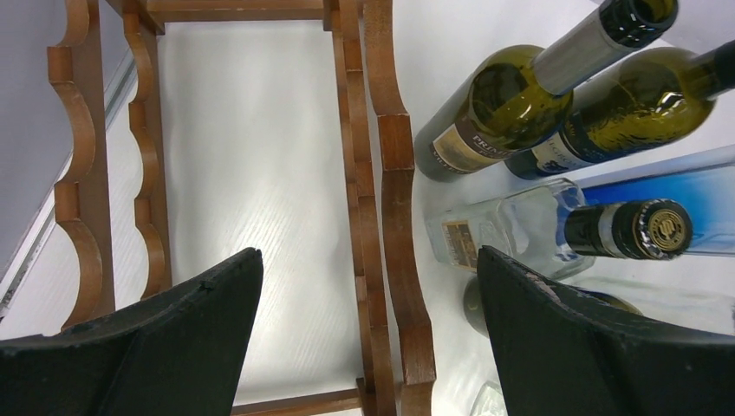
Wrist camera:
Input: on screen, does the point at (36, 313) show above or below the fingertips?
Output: Below.
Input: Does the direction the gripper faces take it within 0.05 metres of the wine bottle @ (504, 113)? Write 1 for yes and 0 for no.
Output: 0
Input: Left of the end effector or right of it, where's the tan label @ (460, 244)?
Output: Right.
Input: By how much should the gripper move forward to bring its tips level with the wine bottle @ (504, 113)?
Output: 133 millimetres.
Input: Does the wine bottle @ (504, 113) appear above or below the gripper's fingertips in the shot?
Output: Above.
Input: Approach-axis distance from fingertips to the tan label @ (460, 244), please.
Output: 110 millimetres.
